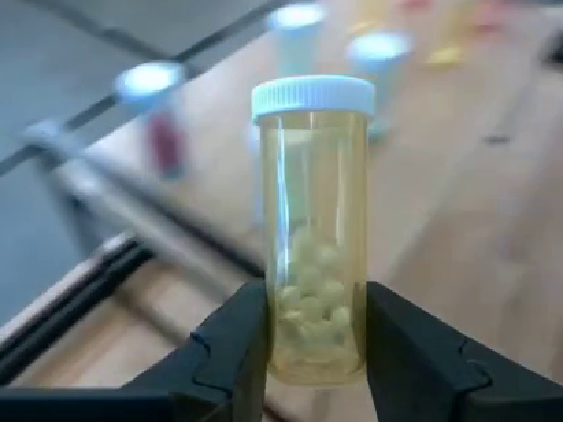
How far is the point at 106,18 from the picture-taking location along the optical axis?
2.40 meters

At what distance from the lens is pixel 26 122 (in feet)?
6.03

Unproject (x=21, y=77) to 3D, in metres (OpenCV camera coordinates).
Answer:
(-1.193, -0.611, 2.034)

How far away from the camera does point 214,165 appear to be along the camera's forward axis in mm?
268

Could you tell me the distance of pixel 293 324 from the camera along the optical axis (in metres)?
0.09

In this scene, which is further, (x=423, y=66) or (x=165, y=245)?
(x=423, y=66)

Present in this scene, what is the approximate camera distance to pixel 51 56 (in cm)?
214.5

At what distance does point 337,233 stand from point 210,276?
5.83 inches

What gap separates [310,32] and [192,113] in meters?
0.09

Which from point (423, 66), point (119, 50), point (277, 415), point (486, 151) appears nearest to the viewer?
point (277, 415)

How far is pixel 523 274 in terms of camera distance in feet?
1.28

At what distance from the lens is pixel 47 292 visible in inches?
14.13

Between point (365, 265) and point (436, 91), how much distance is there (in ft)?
0.84

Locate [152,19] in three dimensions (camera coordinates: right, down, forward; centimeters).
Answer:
(-69.0, -102.1, 239.6)

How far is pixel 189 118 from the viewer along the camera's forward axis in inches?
11.69

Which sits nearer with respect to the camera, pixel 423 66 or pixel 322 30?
pixel 423 66

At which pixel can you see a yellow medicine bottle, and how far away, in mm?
(315, 250), 94 mm

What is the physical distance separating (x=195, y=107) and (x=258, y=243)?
0.12 metres
